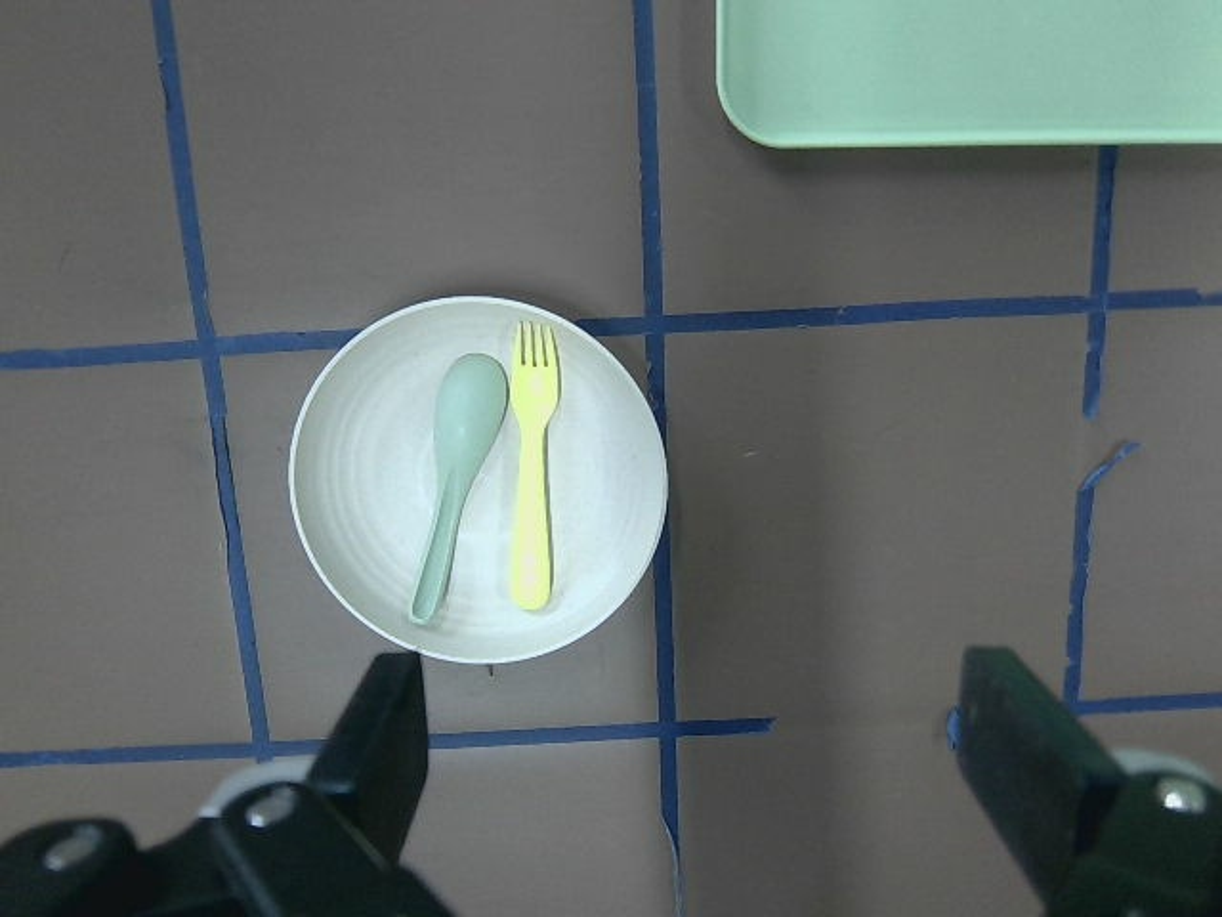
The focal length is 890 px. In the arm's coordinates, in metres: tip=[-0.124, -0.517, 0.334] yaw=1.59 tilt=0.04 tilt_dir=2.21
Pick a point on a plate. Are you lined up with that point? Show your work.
Plate: pixel (354, 495)
Going straight down, the gripper lands at: (641, 420)
Offset right in the image: about -0.158 m
Offset up in the image: about -0.041 m
Image right, in the arm's axes = (cos(yaw), sin(yaw)) = (cos(1.59), sin(1.59)) = (-0.019, 1.000)
Image up, in the arm's axes = (-sin(yaw), cos(yaw)) = (-1.000, -0.019)
Move = offset right * image right + offset up * image up = -0.158 * (-0.019, 1.000) + (-0.041) * (-1.000, -0.019) = (0.044, -0.157) m
New position = tip + move = (-0.124, -0.517) + (0.044, -0.157) = (-0.080, -0.674) m
Distance to move = sqrt(0.044^2 + (-0.157)^2) = 0.163 m
Lined up (within 0.02 m)? 0.163 >= 0.02, so no
